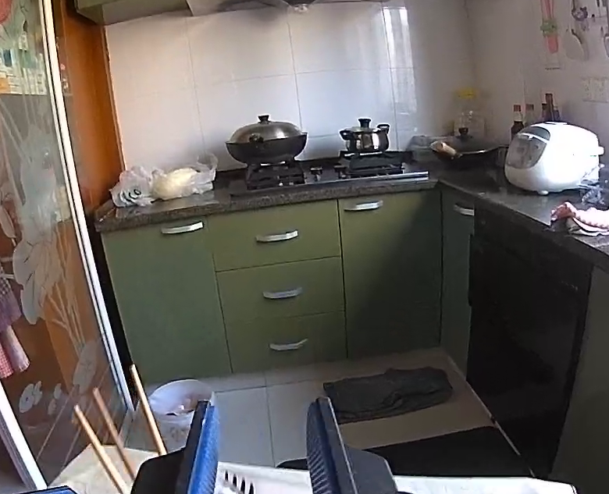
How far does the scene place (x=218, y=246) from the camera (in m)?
1.71

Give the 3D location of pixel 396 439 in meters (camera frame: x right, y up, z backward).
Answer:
(0.323, -0.645, -1.524)

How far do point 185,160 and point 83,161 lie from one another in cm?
55.2

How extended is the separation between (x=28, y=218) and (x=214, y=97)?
3.798 ft

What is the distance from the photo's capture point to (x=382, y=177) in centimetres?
176.5

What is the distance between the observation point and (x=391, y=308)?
1871 millimetres

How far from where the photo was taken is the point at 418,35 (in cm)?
211.7

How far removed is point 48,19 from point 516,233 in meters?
1.59

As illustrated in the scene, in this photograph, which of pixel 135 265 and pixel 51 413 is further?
pixel 135 265

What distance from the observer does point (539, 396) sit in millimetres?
1161

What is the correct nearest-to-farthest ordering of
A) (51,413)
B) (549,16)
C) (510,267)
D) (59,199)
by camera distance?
(51,413) < (510,267) < (59,199) < (549,16)

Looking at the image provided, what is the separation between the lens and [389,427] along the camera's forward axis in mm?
1594

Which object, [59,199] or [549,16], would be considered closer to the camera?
[59,199]

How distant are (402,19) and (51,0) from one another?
1.53 meters

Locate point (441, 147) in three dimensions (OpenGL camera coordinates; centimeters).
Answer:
(53.5, 39.5, -180.2)

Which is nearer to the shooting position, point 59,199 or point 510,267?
point 510,267

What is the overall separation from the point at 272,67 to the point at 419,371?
4.779ft

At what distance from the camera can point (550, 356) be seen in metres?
1.10

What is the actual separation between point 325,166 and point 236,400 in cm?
102.9

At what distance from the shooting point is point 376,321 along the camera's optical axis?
1879 millimetres

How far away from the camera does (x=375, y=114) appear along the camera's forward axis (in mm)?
2185

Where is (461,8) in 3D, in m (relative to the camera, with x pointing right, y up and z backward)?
(0.791, 1.194, -2.095)

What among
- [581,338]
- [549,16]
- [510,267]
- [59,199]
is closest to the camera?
[581,338]
